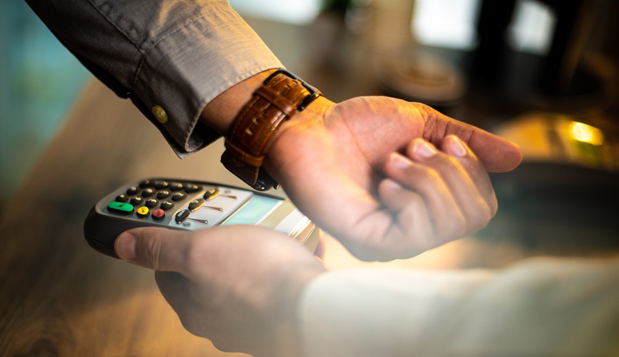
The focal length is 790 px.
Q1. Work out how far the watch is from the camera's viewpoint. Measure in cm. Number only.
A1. 48.4

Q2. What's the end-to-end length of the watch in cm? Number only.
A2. 7.2

